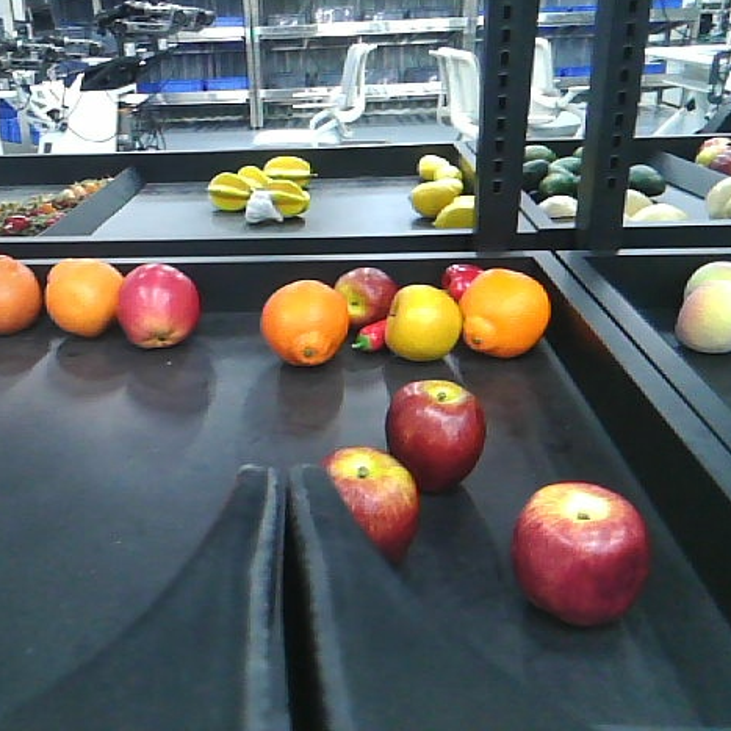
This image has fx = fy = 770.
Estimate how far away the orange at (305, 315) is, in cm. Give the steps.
Real size ≈ 9.4 cm
Edge pixels: (305, 279), (305, 365)
Apparent size = 365 - 279 = 86 px
Depth = focal length * real size / apparent size = 770 * 9.4 / 86 = 84.2 cm
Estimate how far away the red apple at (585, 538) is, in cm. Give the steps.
Real size ≈ 8.1 cm
Edge pixels: (555, 614), (605, 489)
Apparent size = sqrt((605 - 555)^2 + (614 - 489)^2) = 135 px
Depth = focal length * real size / apparent size = 770 * 8.1 / 135 = 46.2 cm
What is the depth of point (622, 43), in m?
0.863
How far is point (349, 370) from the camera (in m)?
0.836
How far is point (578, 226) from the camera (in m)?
1.008
